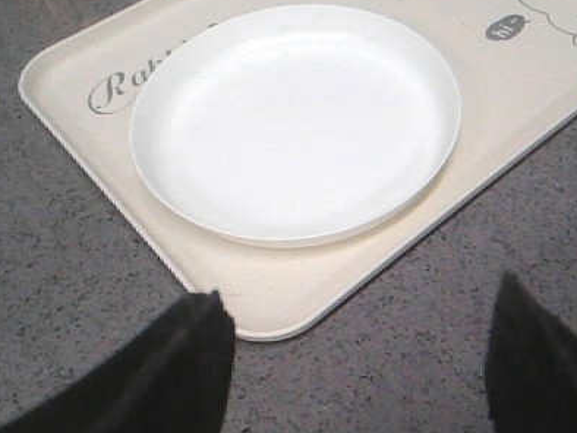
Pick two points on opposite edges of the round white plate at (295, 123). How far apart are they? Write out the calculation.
True span ~ 18.1 cm
Edges: (132, 125), (459, 125)
Apparent span = 459 - 132 = 327 px
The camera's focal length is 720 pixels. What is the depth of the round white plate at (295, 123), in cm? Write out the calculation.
Distance = focal length * true span / apparent span = 720 * 18.1 / 327 = 39.9 cm
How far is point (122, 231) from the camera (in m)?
0.378
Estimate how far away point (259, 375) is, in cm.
32.2
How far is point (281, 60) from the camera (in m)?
0.449
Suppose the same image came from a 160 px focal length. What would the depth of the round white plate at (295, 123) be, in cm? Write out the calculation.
Distance = focal length * true span / apparent span = 160 * 18.1 / 327 = 8.9 cm
